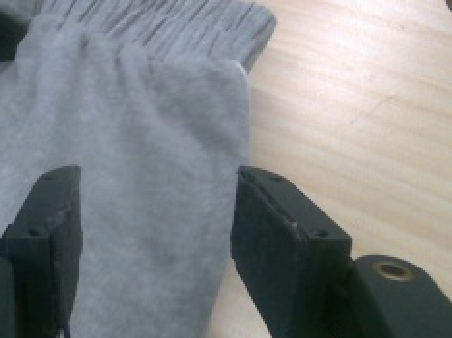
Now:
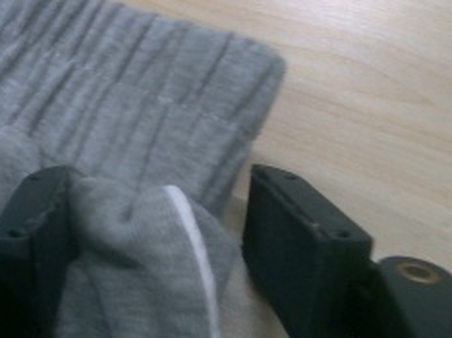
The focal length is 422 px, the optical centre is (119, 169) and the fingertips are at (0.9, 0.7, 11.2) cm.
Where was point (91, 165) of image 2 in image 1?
[175, 55]
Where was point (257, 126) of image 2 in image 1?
[263, 44]
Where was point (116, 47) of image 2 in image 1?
[190, 7]
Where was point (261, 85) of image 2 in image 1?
[267, 26]
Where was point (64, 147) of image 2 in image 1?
[159, 51]
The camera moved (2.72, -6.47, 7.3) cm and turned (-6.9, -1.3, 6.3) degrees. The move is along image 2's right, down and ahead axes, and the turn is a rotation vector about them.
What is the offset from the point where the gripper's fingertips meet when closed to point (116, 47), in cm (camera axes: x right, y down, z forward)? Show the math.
In image 1: (190, 7)
Lens distortion: small
Corrected for the turn = (190, 7) rotated by (6.9, 1.3, -6.3) degrees = (182, -63)
Disparity in y = -63 - 47 = -110 px
Pixels from centre = -63 - 169 = -232 px
Depth = (focal length × move down - pixels from centre × move ahead) / disparity = (422 × (-6.47) - (-232) × 7.3) / (-110) = (-2730.34 - (-1693.6)) / (-110) = -1036.74 / (-110) = 9.4 cm
Right of the camera = (x - centre x) × depth / focal length = (116 - 119) × 9.4 / 422 = -0.1 cm
Down from the camera = (y - centre y) × depth / focal length = (47 - 169) × 9.4 / 422 = -2.7 cm
From the fingertips = (right, down, depth) - fingertips = (-0.1, -2.7, 9.4) - (0.9, 0.7, 11.2) = (-1.0, -3.4, -1.8) cm
Between the fingers? no
